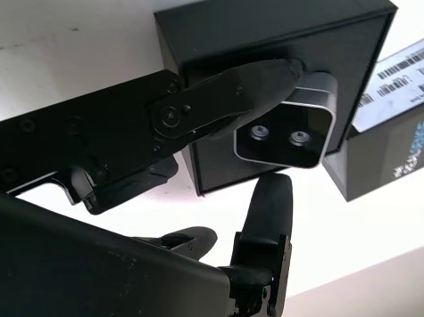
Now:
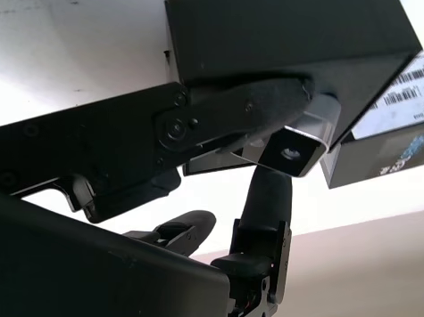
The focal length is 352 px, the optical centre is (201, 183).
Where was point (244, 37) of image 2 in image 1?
[230, 29]
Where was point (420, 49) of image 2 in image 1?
[397, 12]
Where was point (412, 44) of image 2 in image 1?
[388, 5]
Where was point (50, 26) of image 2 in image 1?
[54, 55]
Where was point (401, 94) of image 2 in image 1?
[392, 85]
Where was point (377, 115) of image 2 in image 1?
[374, 107]
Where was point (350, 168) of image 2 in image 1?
[363, 171]
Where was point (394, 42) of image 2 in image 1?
[369, 10]
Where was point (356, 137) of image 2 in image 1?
[360, 130]
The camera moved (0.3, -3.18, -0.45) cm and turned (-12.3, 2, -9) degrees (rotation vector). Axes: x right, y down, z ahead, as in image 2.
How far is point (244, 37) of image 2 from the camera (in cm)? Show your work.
In image 1: (230, 29)
Lens distortion: small
Corrected for the turn = (230, 29) rotated by (12.3, -2, 9) degrees = (254, -64)
Disparity in y = -64 - 37 = -101 px
Pixels from centre = -64 - 183 = -247 px
Depth = (focal length * move down - pixels from centre * move ahead) / disparity = (352 * (-3.18) - (-247) * (-0.45)) / (-101) = (-1119.36 - 111.15) / (-101) = -1230.51 / (-101) = 12.2 cm
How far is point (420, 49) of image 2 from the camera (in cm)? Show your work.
In image 1: (397, 12)
Lens distortion: small
Corrected for the turn = (397, 12) rotated by (12.3, -2, 9) degrees = (438, -50)
Disparity in y = -50 - 49 = -99 px
Pixels from centre = -50 - 183 = -233 px
Depth = (focal length * move down - pixels from centre * move ahead) / disparity = (352 * (-3.18) - (-233) * (-0.45)) / (-99) = (-1119.36 - 104.85) / (-99) = -1224.21 / (-99) = 12.4 cm
